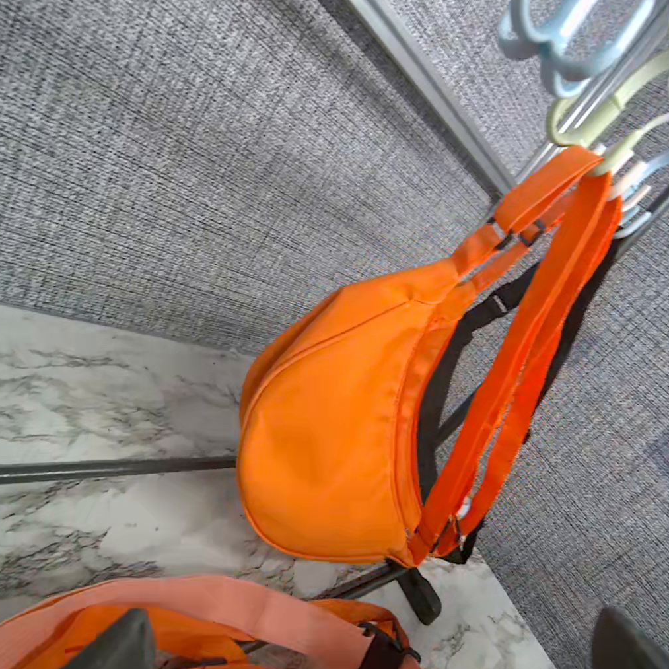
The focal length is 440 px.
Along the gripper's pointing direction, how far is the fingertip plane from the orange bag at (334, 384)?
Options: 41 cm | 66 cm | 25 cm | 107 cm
25 cm
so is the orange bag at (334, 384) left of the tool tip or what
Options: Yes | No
Yes
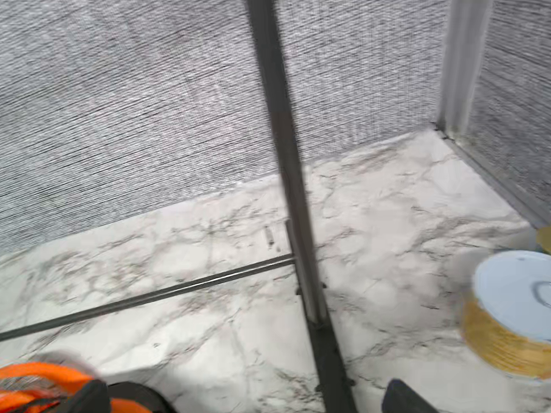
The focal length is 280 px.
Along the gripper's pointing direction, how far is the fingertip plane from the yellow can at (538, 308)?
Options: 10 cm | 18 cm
10 cm
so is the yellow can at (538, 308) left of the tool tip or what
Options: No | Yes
No
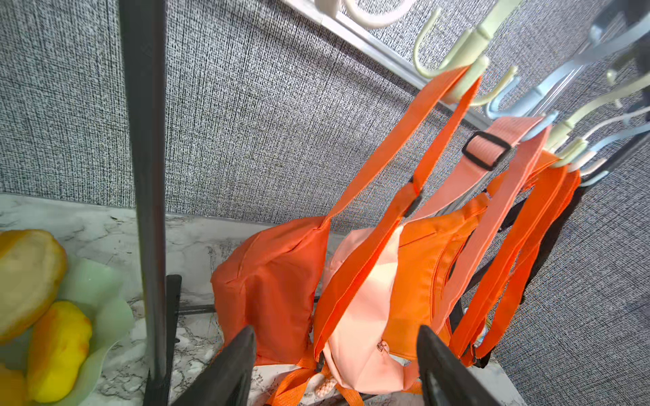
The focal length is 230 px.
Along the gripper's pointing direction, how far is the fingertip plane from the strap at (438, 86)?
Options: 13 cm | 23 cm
13 cm
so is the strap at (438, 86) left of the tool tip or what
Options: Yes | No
No
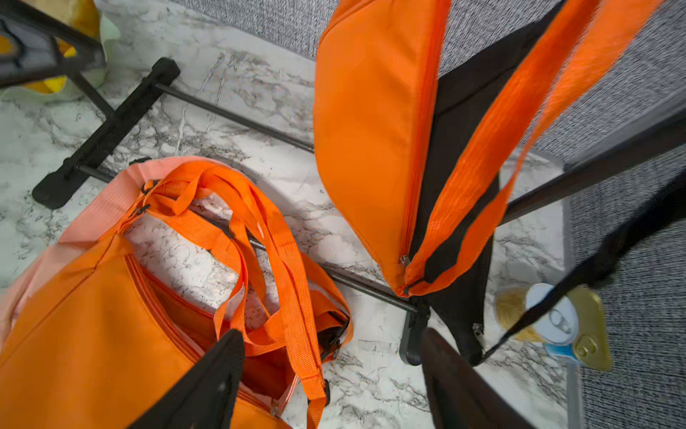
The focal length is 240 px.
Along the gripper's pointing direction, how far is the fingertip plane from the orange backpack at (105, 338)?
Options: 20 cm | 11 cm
11 cm
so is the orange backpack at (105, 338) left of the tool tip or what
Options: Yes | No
Yes
